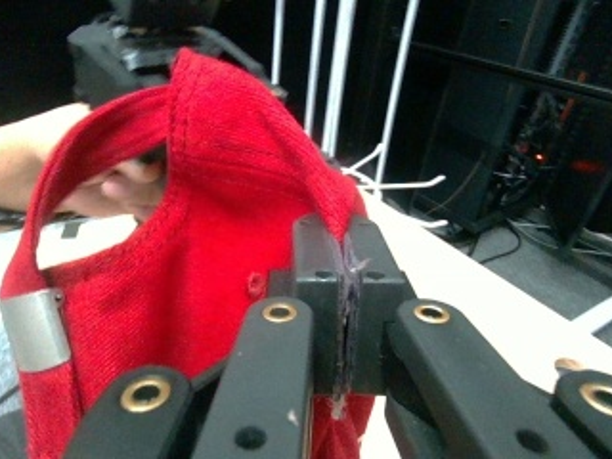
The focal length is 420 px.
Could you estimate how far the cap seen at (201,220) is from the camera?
13.6 cm
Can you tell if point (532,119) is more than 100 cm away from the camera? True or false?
true
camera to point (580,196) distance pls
167.4 cm
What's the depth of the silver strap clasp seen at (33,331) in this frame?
10.2 cm
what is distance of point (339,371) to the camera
8.6 cm
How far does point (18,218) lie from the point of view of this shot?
28.6 cm
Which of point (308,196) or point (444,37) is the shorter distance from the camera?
point (308,196)
